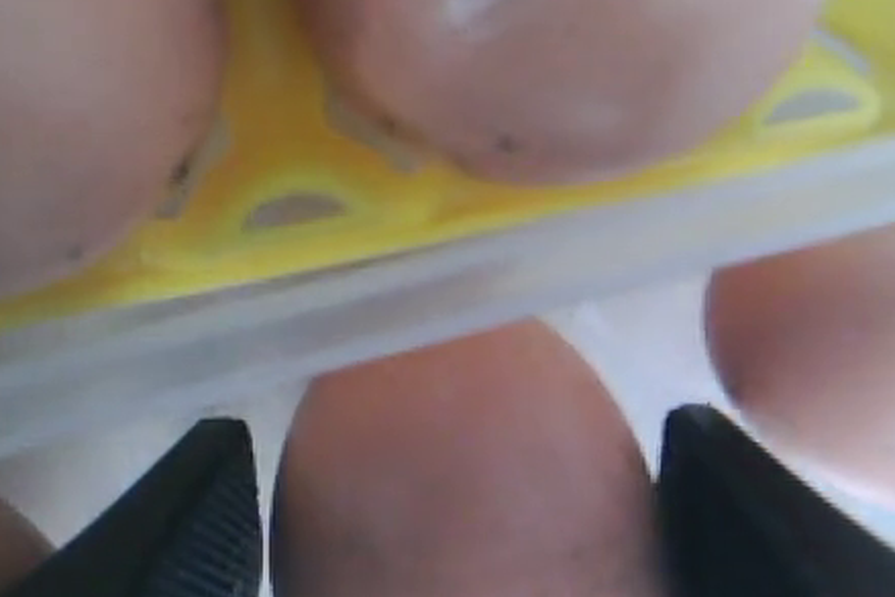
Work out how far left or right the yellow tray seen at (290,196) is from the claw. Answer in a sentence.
Laterally, the yellow tray seen at (290,196) lies away from the gripper tips by 0.015 meters to the left.
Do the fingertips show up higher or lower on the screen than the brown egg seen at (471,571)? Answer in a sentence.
The fingertips are higher in the shot.
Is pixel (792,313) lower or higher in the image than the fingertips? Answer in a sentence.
In the image, pixel (792,313) appears higher than the fingertips.
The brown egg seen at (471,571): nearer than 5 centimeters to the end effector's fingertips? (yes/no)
Yes.
